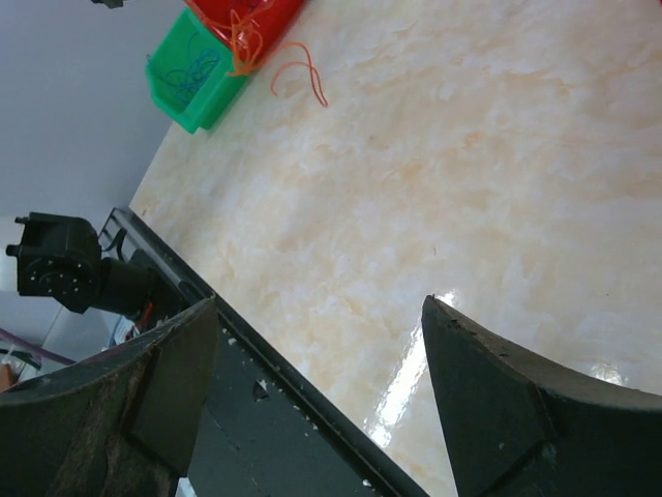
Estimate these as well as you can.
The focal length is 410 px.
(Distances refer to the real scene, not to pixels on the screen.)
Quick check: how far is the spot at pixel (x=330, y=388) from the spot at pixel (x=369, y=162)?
184 mm.

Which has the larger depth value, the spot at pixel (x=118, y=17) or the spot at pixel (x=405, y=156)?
The spot at pixel (x=118, y=17).

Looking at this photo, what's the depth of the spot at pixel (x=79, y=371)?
81 mm.

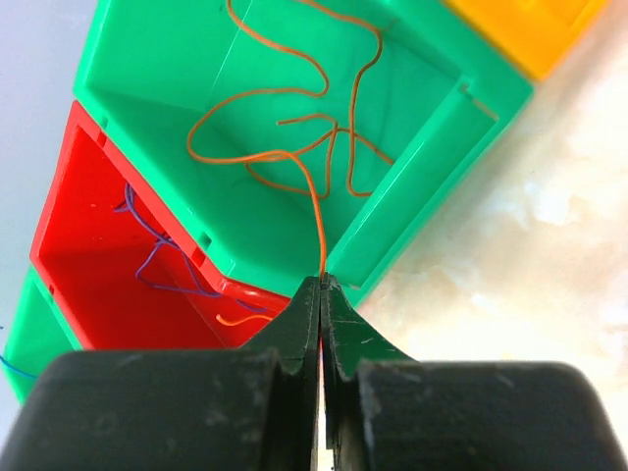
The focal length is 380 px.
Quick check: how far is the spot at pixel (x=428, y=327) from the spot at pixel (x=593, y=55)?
135 mm.

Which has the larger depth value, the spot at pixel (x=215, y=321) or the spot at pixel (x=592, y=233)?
The spot at pixel (x=215, y=321).

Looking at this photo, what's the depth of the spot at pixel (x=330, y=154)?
210 mm.

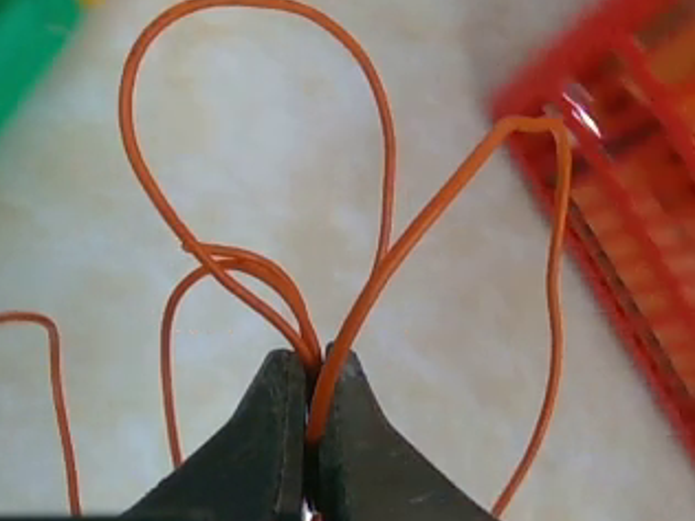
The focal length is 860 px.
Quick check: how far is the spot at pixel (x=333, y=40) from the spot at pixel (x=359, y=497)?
352 mm.

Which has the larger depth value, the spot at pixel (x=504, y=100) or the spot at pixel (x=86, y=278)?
The spot at pixel (x=504, y=100).

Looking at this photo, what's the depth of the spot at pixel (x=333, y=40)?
412 mm.

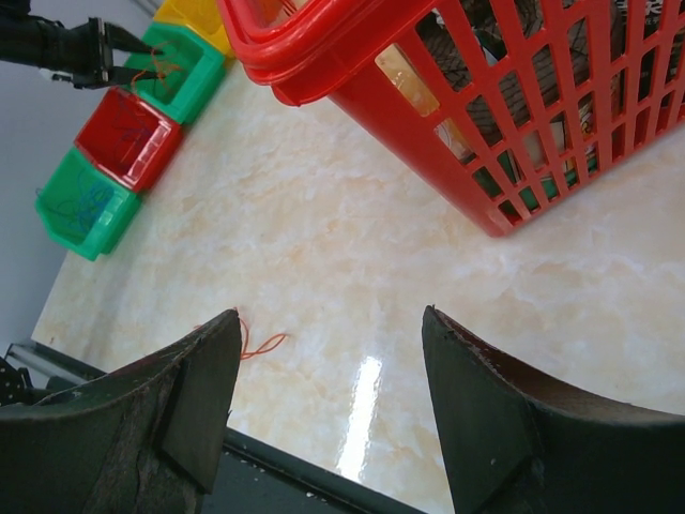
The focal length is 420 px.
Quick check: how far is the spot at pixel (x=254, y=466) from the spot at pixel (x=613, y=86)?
378 mm.

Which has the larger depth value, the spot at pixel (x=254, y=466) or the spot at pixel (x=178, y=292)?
The spot at pixel (x=178, y=292).

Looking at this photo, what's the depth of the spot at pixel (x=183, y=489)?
91 mm.

